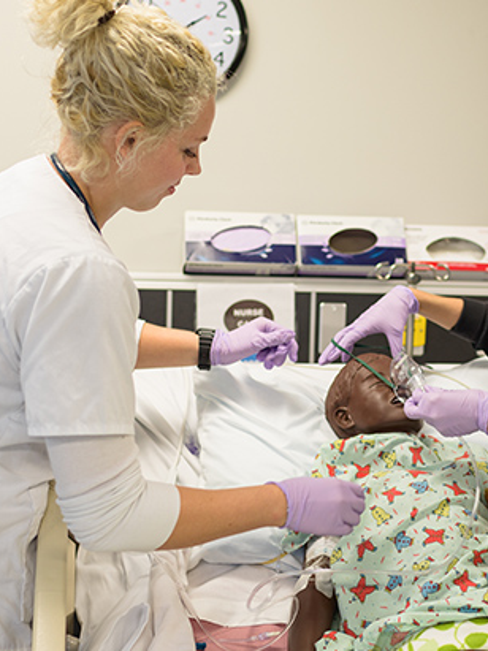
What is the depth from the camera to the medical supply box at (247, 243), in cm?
235.2
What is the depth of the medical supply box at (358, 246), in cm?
241.4
